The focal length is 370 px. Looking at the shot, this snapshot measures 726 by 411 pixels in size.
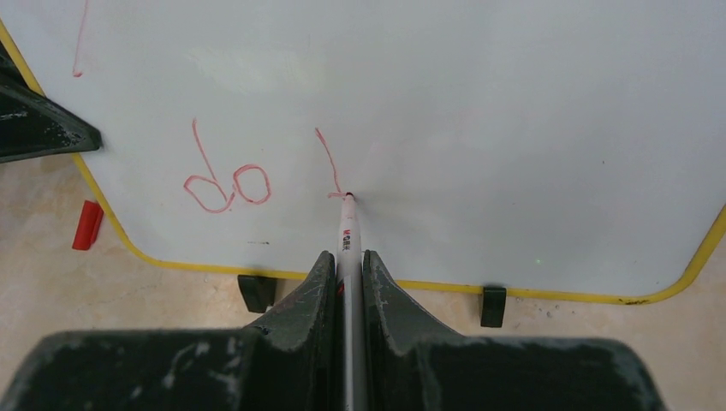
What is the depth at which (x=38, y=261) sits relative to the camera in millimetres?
313

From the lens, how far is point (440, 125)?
0.17 m

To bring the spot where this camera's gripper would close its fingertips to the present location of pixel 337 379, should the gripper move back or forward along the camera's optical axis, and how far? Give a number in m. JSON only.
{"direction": "back", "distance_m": 0.061}

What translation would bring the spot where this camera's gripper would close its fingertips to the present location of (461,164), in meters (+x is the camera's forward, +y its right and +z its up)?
(0.036, 0.053, 0.042)

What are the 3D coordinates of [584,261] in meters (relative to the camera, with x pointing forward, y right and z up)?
(0.206, 0.124, -0.030)

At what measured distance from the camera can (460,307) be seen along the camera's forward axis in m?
0.25

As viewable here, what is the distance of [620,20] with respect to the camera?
0.450 ft

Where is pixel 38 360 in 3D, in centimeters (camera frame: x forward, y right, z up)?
(3.1, -2.8, -1.3)

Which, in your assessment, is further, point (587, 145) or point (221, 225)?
point (221, 225)

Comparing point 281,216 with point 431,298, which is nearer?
point 281,216

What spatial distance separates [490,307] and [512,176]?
3.54 inches

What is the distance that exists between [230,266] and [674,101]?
0.852 ft

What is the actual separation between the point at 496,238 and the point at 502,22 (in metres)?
0.11

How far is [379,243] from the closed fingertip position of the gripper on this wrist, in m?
0.08

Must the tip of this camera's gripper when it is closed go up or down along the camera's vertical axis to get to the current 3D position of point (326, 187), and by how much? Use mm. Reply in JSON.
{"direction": "up", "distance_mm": 32}

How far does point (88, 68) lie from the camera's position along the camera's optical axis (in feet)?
0.61

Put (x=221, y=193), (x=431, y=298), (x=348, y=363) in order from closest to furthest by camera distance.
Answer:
(x=348, y=363) < (x=221, y=193) < (x=431, y=298)

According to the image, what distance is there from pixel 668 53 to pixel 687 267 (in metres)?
0.12

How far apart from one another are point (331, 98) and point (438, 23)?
57 millimetres

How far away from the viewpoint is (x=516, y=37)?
0.15 metres

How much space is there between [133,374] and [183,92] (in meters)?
0.18

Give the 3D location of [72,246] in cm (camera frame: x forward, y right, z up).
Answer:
(30.2, -24.0, -3.2)

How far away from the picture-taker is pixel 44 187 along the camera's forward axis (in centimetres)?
33.4

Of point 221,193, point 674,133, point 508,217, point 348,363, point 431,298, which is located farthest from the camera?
point 431,298

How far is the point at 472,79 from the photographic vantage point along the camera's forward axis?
0.522 feet

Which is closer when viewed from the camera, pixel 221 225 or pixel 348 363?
pixel 348 363

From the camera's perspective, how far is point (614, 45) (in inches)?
5.61
